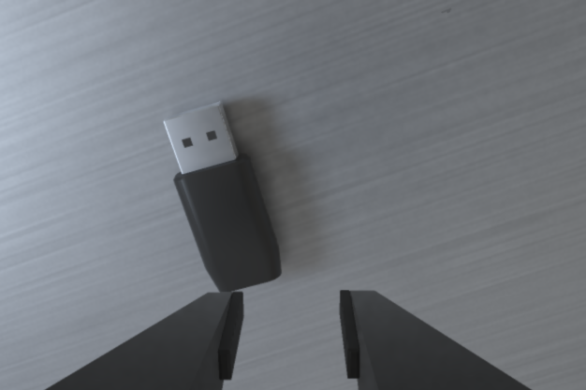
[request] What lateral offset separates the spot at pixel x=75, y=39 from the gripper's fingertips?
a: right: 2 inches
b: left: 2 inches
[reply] b
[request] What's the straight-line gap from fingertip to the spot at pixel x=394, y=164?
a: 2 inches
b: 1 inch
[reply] a
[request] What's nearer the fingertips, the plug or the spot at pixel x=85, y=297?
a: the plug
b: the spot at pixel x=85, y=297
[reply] a
